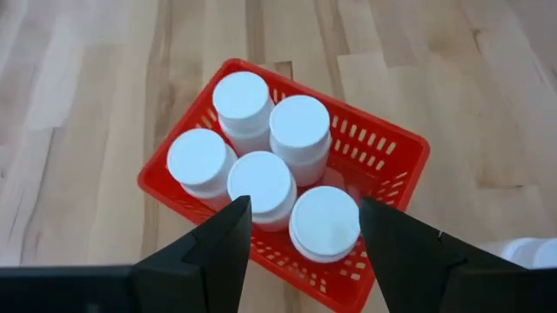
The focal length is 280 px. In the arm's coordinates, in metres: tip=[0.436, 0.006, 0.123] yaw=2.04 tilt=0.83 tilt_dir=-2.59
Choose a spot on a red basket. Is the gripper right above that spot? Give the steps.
Red basket: at (378, 157)
Going straight down, the gripper lands at: (307, 231)
Gap right in the image ≈ 0.053 m
Gap up in the image ≈ 0.060 m
Image right, in the arm's axes = (cos(yaw), sin(yaw)) = (cos(2.04), sin(2.04)) = (-0.452, 0.892)
Image up, in the arm's axes = (-sin(yaw), cos(yaw)) = (-0.892, -0.452)
Move = gap right · image right + gap up · image up = 0.053 · (-0.452, 0.892) + 0.060 · (-0.892, -0.452) = (-0.077, 0.020) m
New position = tip + move = (0.436, 0.006) + (-0.077, 0.020) = (0.359, 0.026) m
Length of the move = √((-0.077)² + 0.020²) = 0.080 m
Lined up (within 0.02 m)? 0.080 ≥ 0.02, so no
